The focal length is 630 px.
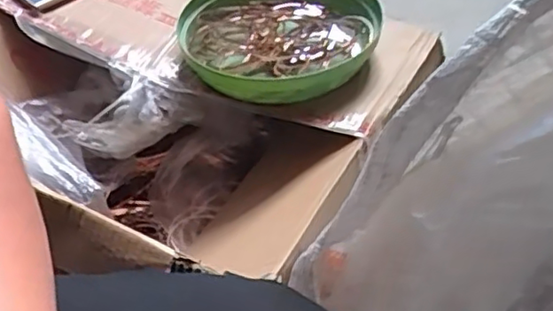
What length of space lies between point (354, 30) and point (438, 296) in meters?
0.381

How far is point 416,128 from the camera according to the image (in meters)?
0.441

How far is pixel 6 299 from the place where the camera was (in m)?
0.250

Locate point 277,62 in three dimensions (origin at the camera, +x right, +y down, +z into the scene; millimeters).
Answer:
(0, -103, 703)

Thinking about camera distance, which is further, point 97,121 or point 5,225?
point 97,121

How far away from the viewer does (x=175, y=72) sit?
74.2 cm

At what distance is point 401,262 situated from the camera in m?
0.454

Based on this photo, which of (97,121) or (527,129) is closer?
(527,129)

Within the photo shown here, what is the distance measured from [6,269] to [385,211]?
275 mm

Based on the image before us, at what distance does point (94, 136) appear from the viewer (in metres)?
0.742

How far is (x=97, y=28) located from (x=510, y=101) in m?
0.520

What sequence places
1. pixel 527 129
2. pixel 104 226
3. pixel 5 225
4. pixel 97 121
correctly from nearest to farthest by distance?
pixel 5 225, pixel 527 129, pixel 104 226, pixel 97 121

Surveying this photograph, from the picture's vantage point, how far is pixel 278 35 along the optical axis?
2.500 feet

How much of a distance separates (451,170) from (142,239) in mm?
257

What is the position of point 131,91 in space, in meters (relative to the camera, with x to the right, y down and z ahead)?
(-0.172, -0.076, 0.728)

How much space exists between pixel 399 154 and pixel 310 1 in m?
0.424

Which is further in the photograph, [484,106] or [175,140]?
[175,140]

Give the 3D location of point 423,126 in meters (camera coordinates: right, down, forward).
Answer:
(0.097, -0.019, 0.440)

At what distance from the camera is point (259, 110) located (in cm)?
70.2

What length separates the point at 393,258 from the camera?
0.457m

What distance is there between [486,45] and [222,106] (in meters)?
0.359

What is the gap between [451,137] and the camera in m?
0.557

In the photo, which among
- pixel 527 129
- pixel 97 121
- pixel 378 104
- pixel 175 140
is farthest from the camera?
pixel 175 140
